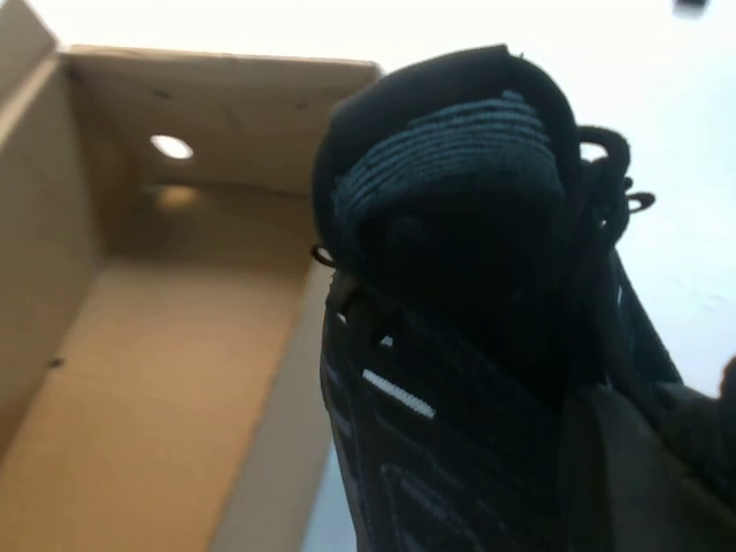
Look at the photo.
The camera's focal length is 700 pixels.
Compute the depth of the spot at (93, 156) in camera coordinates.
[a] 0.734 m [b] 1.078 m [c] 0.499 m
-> [c] 0.499 m
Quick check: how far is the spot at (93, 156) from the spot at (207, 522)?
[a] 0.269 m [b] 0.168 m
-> [a] 0.269 m
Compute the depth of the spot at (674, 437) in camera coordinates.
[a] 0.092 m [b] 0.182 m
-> [a] 0.092 m
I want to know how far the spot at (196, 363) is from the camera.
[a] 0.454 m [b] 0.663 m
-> [a] 0.454 m
